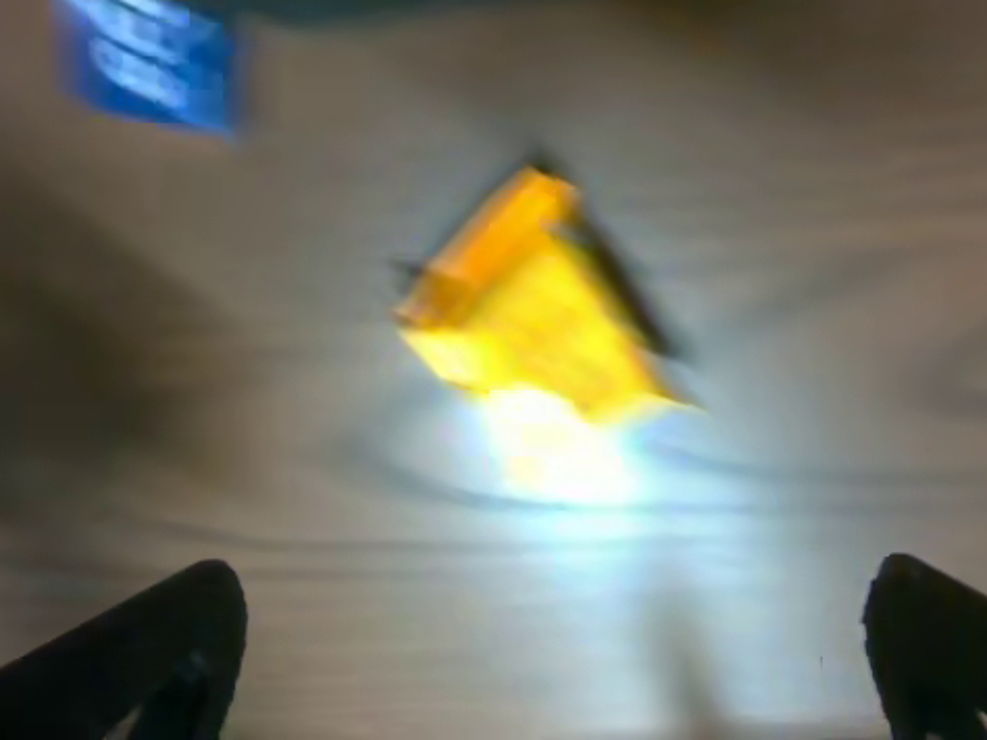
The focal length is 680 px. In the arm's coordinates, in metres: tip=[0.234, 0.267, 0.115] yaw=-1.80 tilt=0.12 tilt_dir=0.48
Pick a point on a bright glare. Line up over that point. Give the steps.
Bright glare: at (548, 447)
Going straight down, the gripper lands at: (578, 366)
Offset right in the picture ≈ -0.008 m
Offset up in the picture ≈ -0.026 m
Picture right, in the arm's axes = (cos(yaw), sin(yaw)) = (cos(-1.80), sin(-1.80)) = (-0.227, -0.974)
Picture up, in the arm's axes = (-sin(yaw), cos(yaw)) = (0.974, -0.227)
Move = offset right · picture right + offset up · picture up = -0.008 · (-0.227, -0.974) + (-0.026) · (0.974, -0.227) = (-0.024, 0.014) m
New position = tip + move = (0.234, 0.267) + (-0.024, 0.014) = (0.210, 0.281) m
Distance to move = √((-0.024)² + 0.014²) = 0.028 m
Lined up already (within 0.02 m)? 0.028 ≥ 0.02, so no
